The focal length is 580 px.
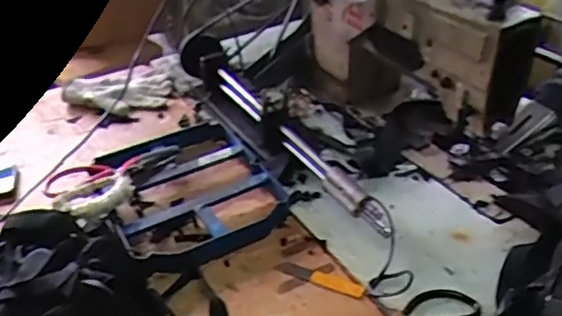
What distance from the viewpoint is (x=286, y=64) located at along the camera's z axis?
106.4 cm

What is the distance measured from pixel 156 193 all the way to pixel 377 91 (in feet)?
1.232

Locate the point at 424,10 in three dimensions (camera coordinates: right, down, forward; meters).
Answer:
(0.180, -0.185, 0.736)

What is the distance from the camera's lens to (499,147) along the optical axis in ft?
2.765

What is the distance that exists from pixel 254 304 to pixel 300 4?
0.528 meters

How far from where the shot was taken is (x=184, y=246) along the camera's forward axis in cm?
74.1

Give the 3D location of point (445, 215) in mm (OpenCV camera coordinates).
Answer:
(222, 78, 786)

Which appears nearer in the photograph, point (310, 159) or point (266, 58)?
point (310, 159)

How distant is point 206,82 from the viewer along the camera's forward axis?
97.9 centimetres

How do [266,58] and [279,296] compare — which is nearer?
[279,296]

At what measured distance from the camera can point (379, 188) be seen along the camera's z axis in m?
0.809

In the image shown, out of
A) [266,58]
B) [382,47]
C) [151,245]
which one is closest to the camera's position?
[151,245]

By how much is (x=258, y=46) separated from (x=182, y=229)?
1.466ft

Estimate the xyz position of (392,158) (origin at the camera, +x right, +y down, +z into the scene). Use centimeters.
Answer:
(16.2, 0.1, 84.9)

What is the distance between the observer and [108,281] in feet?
1.688

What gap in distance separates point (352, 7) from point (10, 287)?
22.83 inches

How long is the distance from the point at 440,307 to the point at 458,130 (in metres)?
0.286

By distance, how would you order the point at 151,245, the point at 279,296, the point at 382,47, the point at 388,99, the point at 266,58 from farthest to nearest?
the point at 266,58
the point at 388,99
the point at 382,47
the point at 151,245
the point at 279,296

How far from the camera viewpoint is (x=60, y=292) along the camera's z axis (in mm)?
509

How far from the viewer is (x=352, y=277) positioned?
69.3cm

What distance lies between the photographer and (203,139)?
0.871 meters

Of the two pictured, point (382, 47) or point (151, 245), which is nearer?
point (151, 245)

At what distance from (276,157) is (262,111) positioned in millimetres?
69
